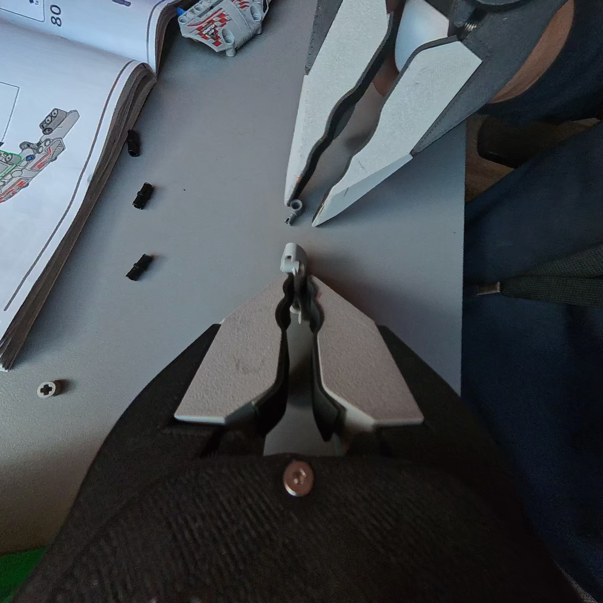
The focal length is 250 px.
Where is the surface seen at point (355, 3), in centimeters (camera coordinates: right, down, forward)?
(2.4, -13.0, 11.1)

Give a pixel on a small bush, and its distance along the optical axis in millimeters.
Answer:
[50,388], 123 millimeters

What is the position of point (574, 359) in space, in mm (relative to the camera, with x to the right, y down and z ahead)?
(149, 32, 138)

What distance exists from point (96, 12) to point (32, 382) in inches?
8.83

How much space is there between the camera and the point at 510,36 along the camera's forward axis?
10.1 cm

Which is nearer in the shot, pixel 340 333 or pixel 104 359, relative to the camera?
pixel 340 333

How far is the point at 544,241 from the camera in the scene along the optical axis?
166mm

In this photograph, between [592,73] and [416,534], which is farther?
[592,73]

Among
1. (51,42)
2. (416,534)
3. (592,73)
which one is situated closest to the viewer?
(416,534)

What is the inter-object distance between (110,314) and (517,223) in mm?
271

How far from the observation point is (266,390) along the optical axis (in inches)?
2.79

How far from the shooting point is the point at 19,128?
14.0 centimetres

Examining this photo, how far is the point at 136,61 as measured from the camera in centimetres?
15.6

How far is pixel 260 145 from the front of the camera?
0.17m

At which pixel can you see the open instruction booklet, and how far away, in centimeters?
(65, 130), 14.2 centimeters

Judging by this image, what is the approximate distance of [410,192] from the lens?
0.18 metres

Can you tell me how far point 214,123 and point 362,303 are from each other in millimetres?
157

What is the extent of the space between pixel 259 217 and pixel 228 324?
90 mm

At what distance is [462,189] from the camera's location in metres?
0.19

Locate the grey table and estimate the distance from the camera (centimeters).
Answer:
[228, 195], 16.1 centimeters
